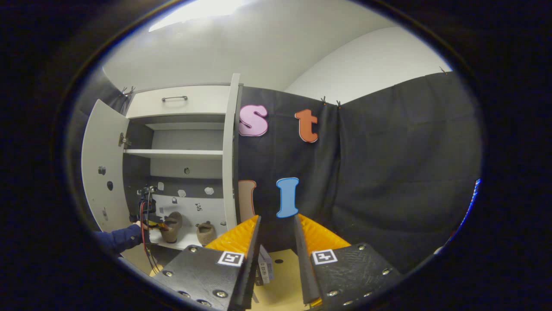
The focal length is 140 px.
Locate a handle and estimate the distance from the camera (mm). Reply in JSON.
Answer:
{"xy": [174, 98], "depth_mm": 404}

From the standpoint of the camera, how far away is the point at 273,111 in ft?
2.90

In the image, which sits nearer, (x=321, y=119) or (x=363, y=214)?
(x=363, y=214)

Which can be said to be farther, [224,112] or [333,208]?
[333,208]

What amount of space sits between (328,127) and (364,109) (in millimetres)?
348

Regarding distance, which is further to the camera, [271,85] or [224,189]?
[271,85]

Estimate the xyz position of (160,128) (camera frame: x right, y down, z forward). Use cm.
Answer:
(-64.3, -18.5, 55.5)

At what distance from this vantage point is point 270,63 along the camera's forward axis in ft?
5.95

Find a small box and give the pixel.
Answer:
[264, 270]

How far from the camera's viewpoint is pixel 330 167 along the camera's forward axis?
936 mm

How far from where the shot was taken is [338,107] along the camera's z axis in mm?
1090

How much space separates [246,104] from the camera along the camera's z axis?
0.83m

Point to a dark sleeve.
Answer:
(118, 239)

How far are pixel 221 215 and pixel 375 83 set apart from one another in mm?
1796

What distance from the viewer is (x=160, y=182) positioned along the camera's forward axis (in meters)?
0.58

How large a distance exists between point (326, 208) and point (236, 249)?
101.7cm

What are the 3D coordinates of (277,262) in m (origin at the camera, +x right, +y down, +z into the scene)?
(0.004, 0.807, 0.701)

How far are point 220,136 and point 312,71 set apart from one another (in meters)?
2.11

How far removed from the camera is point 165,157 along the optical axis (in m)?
0.52

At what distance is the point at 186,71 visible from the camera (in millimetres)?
1534
